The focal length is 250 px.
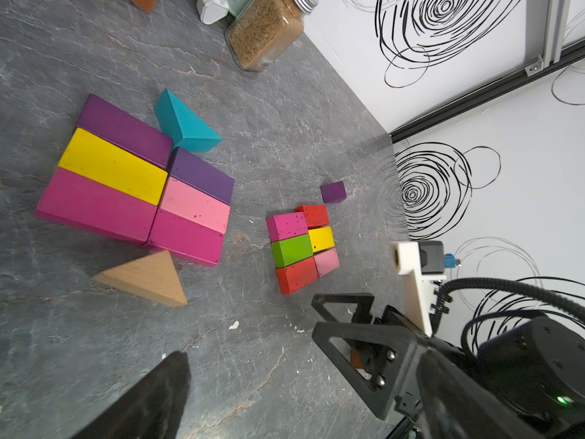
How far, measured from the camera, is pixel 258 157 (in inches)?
12.50

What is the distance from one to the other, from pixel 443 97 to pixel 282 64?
619 millimetres

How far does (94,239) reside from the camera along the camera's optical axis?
0.575 ft

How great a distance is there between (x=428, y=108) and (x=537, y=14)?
29.7cm

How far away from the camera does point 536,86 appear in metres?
0.649

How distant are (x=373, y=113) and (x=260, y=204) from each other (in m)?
0.672

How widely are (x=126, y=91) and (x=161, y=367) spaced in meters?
0.220

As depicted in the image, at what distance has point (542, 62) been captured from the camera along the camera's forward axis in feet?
2.022

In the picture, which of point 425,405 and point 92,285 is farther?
point 92,285

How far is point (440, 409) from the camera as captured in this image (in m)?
0.078

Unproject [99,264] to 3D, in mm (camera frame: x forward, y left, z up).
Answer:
(174, 132, -29)

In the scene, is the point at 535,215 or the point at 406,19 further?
the point at 535,215

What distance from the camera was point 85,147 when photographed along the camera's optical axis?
0.562ft

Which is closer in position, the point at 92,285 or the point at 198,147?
the point at 92,285

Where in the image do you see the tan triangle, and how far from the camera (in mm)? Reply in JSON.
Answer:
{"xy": [147, 279], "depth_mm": 167}

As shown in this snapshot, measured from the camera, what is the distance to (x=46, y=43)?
18.1 centimetres

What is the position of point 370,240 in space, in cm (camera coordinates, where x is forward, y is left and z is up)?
(51.8, -16.7, -4.3)

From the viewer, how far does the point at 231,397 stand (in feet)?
0.719
